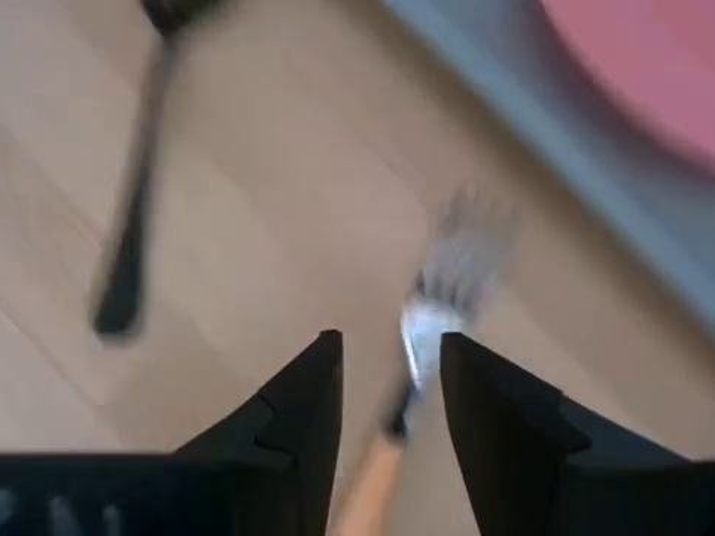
**Depth of point (9,121) from the viewer? (in meters) Digits only.**
0.177

**Say the depth of point (404,87). (in meters) Digits only.**
0.179

**depth of point (609,349)
(in meters) Digits only.**
0.178

**i need the depth for point (328,301)
(in meters) Digits only.**
0.177

**Compare the depth of point (298,128) and point (486,362); which is closer to the camera?**
point (486,362)

**Estimate how far from the lens point (167,314) is. (in meters) Digits only.**
0.176

